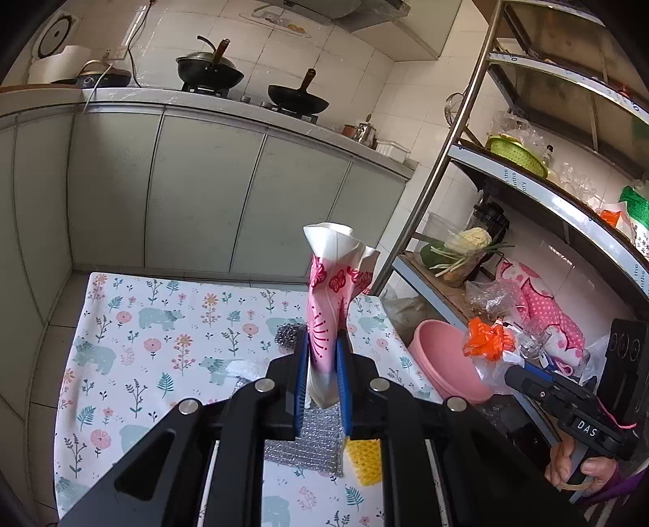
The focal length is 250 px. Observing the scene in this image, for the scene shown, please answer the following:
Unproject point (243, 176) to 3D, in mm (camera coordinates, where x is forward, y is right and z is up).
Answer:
(856, -299, 373)

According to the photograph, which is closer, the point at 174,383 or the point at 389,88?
the point at 174,383

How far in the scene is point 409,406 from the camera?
0.067 metres

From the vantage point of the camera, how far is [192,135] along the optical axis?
0.676 meters

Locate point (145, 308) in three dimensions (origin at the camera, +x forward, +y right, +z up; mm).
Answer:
(272, -236, -44)

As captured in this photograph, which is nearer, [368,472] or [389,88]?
[368,472]

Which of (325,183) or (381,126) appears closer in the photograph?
(325,183)

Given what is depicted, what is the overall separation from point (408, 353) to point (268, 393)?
0.370 meters

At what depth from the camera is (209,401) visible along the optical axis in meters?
0.219

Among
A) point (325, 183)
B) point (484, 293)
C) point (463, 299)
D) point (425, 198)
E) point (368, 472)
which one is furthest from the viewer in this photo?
point (325, 183)

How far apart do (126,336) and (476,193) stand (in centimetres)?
118.6

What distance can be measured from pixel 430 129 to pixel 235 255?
1164 millimetres

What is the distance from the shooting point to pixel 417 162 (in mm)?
1153

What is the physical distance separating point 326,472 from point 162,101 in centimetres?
99.4

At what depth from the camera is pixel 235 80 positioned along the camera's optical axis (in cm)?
78.7

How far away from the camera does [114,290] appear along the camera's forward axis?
0.848 feet

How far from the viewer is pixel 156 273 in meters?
0.912

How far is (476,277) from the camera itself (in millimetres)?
856

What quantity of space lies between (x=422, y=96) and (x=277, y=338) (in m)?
1.489

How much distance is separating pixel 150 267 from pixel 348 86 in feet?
4.979

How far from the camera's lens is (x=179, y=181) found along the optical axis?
0.749 metres

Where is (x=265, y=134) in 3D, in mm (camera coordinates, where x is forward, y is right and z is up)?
(794, -208, 516)

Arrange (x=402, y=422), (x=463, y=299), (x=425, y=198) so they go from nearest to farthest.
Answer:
(x=402, y=422)
(x=463, y=299)
(x=425, y=198)
